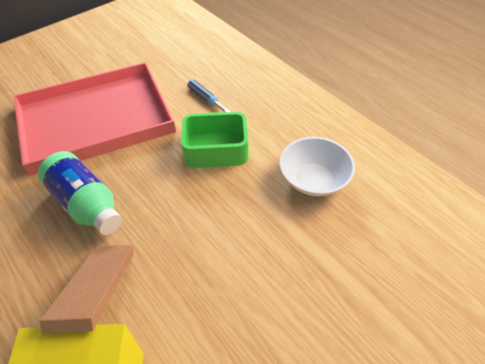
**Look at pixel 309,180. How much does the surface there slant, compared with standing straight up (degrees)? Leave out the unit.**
90

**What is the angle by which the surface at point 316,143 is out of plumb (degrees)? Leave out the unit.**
22

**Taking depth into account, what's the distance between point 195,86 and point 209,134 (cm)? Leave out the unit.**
10.1

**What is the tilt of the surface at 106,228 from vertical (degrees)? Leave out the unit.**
0

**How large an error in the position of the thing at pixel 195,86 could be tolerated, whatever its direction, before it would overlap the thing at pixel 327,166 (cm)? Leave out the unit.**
12.5

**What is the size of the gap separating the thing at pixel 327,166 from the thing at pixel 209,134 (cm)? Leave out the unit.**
4.9

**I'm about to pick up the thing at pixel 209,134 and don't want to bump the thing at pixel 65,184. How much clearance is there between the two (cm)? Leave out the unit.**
11.1

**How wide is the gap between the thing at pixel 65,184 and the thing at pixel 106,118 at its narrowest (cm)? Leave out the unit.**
2.2

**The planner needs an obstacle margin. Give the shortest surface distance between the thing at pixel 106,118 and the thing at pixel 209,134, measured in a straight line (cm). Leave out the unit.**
2.0

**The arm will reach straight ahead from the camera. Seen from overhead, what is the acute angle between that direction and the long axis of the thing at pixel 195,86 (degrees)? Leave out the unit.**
40

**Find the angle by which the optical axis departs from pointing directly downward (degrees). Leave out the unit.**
39

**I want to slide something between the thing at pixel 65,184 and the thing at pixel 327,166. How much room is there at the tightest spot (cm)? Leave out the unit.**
21.1

